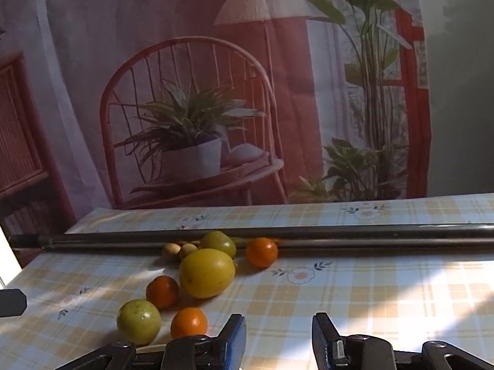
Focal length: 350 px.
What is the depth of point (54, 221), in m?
0.716
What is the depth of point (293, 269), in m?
0.419
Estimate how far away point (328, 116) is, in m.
0.871
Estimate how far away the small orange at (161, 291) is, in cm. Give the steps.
True size ≈ 3.6 cm
Edge pixels: (151, 281), (174, 303)
Apparent size = √((174 − 151)² + (303 − 281)²) = 32 px
Depth = focal length × true size / apparent size = 350 × 3.6 / 32 = 39.4 cm
